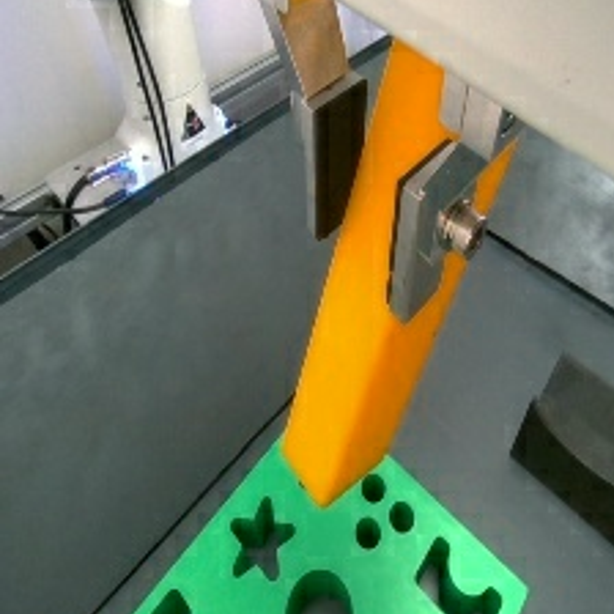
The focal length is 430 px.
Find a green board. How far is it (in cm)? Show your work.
Location: (420, 601)
Endpoints: (174, 566), (502, 566)
Span in the image = 502 - 174 = 328 px
True span: about 27.2 cm
Depth = focal length * true span / span in the image = 430 * 27.2 / 328 = 35.7 cm
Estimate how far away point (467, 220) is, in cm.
11.1
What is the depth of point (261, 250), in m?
0.474
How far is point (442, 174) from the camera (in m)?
0.109
